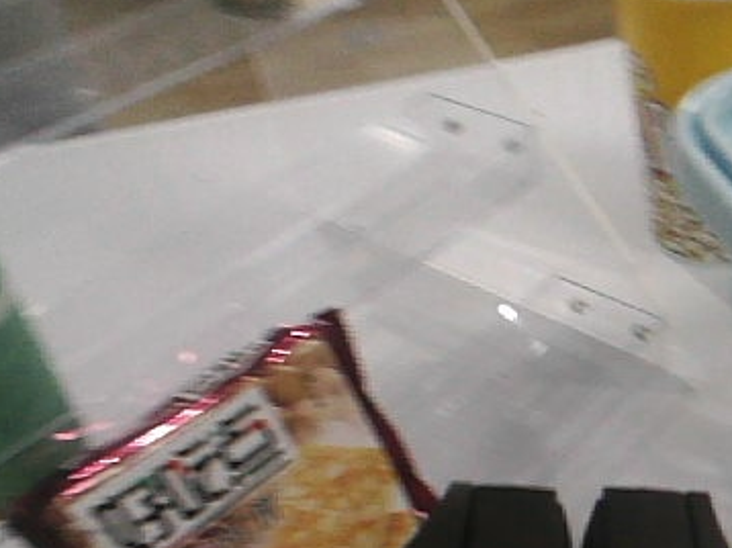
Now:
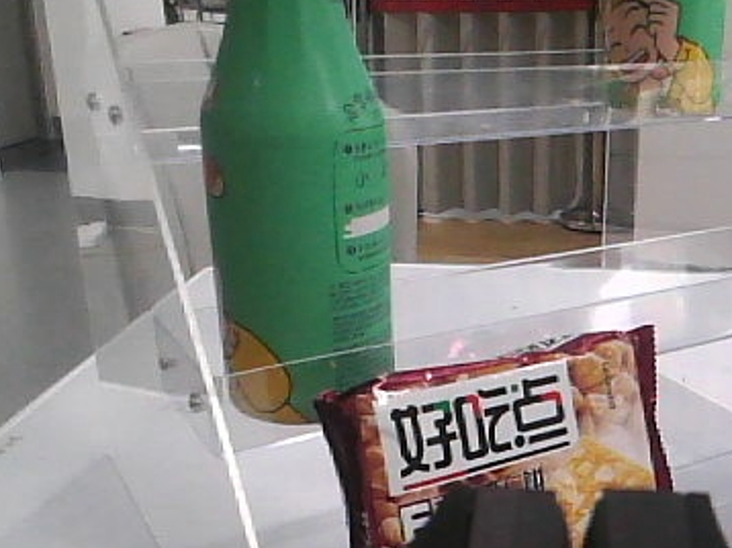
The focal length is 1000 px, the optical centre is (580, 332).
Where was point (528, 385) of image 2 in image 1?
[227, 425]
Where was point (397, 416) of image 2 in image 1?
[100, 511]
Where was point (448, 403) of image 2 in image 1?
[149, 478]
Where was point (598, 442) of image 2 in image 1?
[318, 446]
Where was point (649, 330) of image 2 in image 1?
[338, 314]
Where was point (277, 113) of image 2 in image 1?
out of view
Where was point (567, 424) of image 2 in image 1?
[281, 443]
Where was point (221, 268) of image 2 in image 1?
out of view
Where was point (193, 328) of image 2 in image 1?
out of view
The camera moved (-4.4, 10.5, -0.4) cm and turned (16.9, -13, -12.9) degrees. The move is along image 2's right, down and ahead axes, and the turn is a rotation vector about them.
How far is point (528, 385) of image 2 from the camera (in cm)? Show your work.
In image 1: (227, 425)
Lens distortion: small
With the camera's turn undone = (227, 425) rotated by (-16.9, 13, 12.9) degrees = (408, 665)
Parallax in y = 665 - 385 = 280 px
Pixels from centre = 665 - 332 = 333 px
Depth = (focal length * move down - pixels from centre * move ahead) / parallax = (1000 * 10.5 - 333 * (-0.4)) / 280 = (10500 - (-133.2)) / 280 = 10633.2 / 280 = 38.0 cm
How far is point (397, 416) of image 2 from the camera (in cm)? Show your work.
In image 1: (100, 511)
Lens distortion: small
With the camera's turn undone = (100, 511) rotated by (-16.9, 13, 12.9) degrees = (268, 718)
Parallax in y = 718 - 416 = 302 px
Pixels from centre = 718 - 332 = 386 px
Depth = (focal length * move down - pixels from centre * move ahead) / parallax = (1000 * 10.5 - 386 * (-0.4)) / 302 = (10500 - (-154.4)) / 302 = 10654.4 / 302 = 35.3 cm
